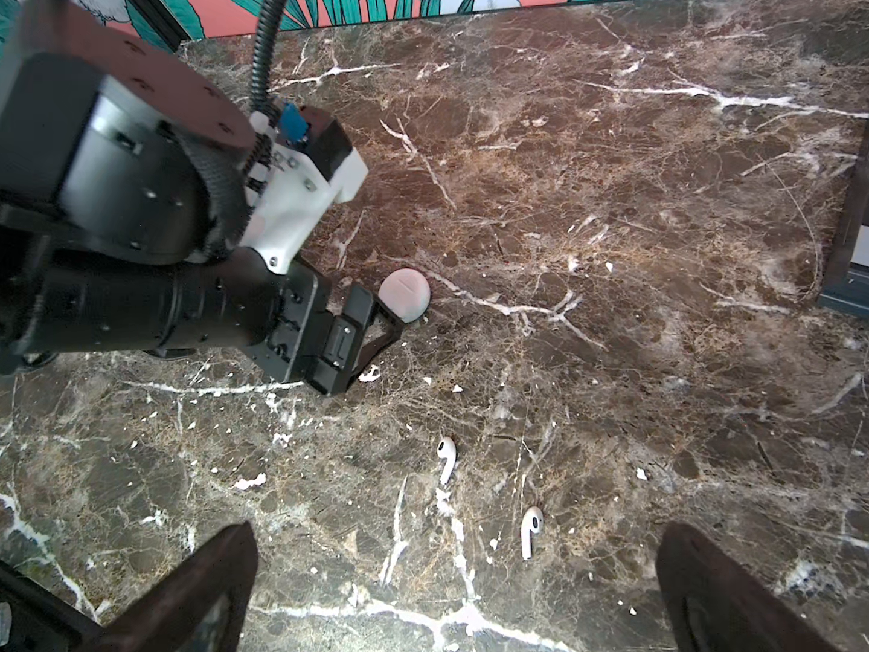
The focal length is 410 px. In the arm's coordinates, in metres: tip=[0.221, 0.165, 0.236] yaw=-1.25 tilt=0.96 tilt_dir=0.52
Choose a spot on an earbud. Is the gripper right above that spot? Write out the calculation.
Earbud: at (532, 518)
Spot straight below the gripper: (535, 535)
Gap right in the image ≈ 0.000 m
Gap up in the image ≈ 0.009 m
Image right, in the arm's axes = (cos(yaw), sin(yaw)) = (cos(-1.25), sin(-1.25)) = (0.315, -0.949)
Image up, in the arm's axes = (-sin(yaw), cos(yaw)) = (0.949, 0.315)
Move = gap right * image right + gap up * image up = 0.000 * (0.315, -0.949) + 0.009 * (0.949, 0.315) = (0.009, 0.003) m
New position = tip + move = (0.221, 0.165) + (0.009, 0.003) = (0.230, 0.168) m
Distance to move = sqrt(0.009^2 + 0.003^2) = 0.009 m
Lined up (within 0.02 m)? 0.009 < 0.02, so yes
